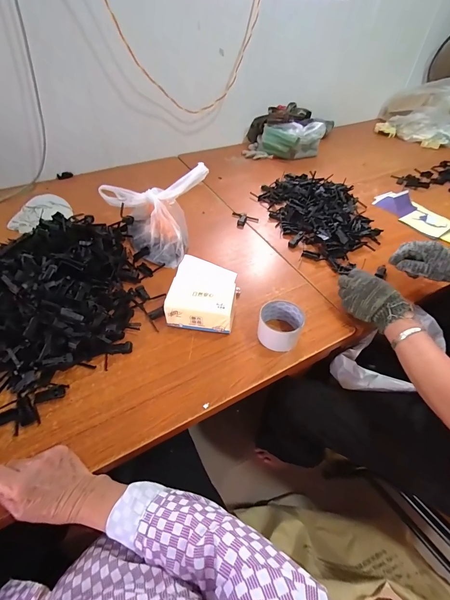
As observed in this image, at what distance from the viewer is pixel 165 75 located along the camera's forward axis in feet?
3.134

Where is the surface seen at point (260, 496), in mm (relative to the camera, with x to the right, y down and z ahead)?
(112, 614, 881)

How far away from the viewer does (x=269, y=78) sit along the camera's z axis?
1.095 m

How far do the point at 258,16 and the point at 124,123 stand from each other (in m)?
0.565

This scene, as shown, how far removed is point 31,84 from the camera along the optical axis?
796 millimetres

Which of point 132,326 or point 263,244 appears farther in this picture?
point 263,244

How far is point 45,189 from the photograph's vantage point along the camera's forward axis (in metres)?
0.936

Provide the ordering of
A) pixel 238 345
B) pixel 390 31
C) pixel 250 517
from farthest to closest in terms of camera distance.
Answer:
1. pixel 390 31
2. pixel 250 517
3. pixel 238 345

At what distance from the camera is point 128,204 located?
70.8cm

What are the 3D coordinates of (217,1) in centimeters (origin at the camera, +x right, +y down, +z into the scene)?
(-2.3, -93.7, 88.6)

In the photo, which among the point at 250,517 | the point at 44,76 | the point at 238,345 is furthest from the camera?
the point at 44,76

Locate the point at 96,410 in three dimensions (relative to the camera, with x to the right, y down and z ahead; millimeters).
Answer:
(-215, 184, 470)

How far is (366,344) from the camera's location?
2.312 feet

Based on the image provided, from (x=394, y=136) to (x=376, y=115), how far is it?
20.8cm

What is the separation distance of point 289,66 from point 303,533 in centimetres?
152.5

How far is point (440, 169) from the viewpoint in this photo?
3.544 feet

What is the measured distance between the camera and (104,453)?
428 millimetres

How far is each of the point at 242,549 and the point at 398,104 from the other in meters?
1.805

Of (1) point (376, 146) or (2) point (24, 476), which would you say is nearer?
(2) point (24, 476)

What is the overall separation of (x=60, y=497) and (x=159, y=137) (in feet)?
3.684

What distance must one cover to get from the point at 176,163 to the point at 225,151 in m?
0.214

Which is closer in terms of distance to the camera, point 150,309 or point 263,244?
point 150,309

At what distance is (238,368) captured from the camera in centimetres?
52.9
